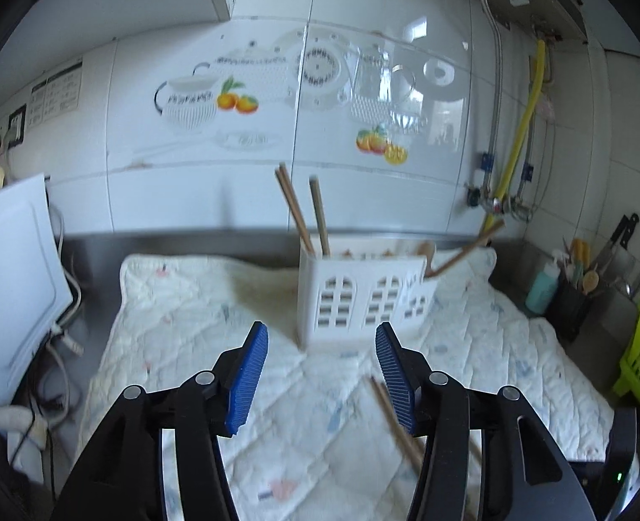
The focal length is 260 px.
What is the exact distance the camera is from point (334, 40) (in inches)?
11.88

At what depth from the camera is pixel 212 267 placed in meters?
0.393

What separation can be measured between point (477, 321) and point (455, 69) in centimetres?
49.2

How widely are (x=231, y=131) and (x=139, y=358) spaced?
350 millimetres

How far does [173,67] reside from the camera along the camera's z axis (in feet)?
0.873

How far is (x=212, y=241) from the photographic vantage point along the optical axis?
390mm

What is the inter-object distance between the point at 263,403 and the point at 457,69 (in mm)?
631

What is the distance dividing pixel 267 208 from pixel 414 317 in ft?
0.935

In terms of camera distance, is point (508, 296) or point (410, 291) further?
point (508, 296)

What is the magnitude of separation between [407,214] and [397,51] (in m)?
0.311

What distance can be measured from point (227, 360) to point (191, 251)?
355mm

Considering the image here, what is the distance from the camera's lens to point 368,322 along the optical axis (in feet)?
1.068

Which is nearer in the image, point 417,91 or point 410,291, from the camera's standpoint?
point 410,291

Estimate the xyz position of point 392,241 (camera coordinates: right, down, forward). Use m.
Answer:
(0.102, -0.027, 0.352)

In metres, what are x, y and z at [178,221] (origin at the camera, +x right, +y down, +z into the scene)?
(-0.237, -0.066, 0.384)

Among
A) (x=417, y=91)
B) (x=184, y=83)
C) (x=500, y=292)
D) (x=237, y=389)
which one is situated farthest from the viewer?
(x=500, y=292)

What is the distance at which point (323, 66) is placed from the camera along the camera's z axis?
0.322m

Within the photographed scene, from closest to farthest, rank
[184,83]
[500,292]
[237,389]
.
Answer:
[237,389]
[184,83]
[500,292]

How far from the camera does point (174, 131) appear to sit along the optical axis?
31.8 cm

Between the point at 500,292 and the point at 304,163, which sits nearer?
the point at 304,163

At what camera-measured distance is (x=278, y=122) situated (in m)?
0.352

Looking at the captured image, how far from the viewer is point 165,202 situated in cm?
36.5

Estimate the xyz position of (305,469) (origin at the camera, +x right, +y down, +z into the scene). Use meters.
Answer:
(-0.014, 0.196, 0.185)
